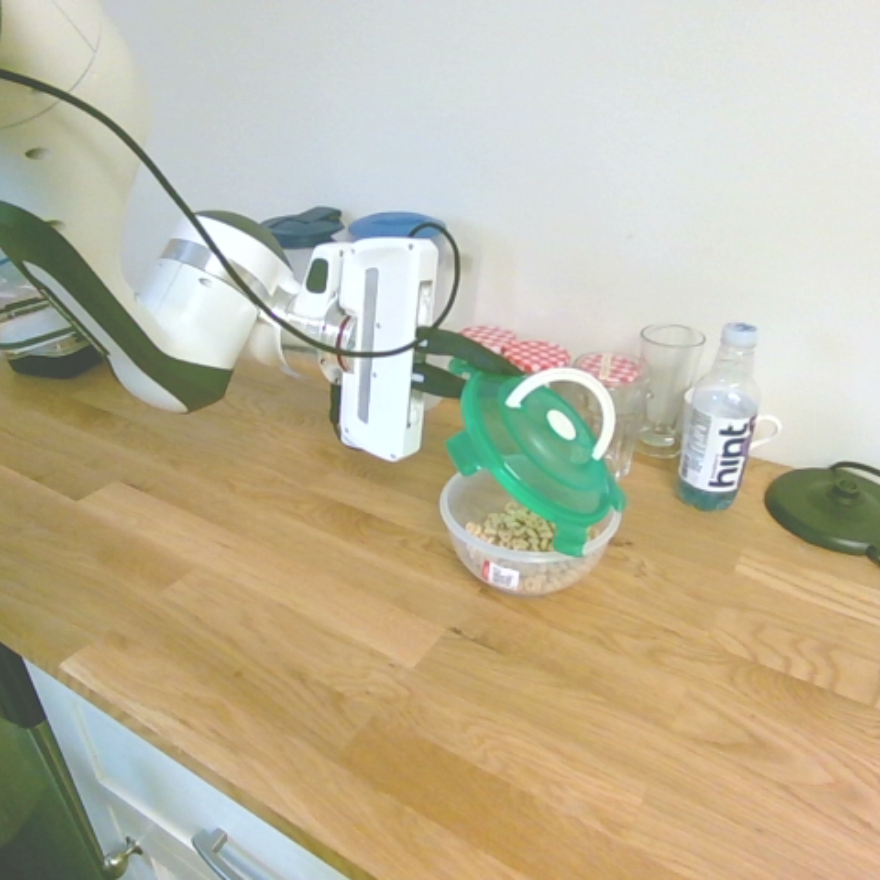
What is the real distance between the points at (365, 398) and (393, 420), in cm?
3.6
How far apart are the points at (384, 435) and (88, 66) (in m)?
0.36
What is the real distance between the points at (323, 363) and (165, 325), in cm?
13.8
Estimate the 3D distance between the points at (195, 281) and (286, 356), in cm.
11.0
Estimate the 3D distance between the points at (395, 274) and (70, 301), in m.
0.25
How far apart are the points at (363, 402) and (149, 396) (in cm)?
18.4
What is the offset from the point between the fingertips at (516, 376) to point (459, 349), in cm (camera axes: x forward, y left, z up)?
0.7, 4.8, 2.4
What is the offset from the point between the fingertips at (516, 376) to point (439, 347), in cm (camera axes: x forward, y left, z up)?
1.6, 6.5, 2.7
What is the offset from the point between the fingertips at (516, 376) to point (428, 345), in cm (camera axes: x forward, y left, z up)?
2.1, 7.5, 2.9
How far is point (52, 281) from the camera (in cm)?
47.3
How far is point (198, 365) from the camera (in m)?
0.59
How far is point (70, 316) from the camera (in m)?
0.51
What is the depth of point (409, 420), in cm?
68.1
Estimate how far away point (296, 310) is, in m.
0.66
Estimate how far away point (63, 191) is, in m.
0.42
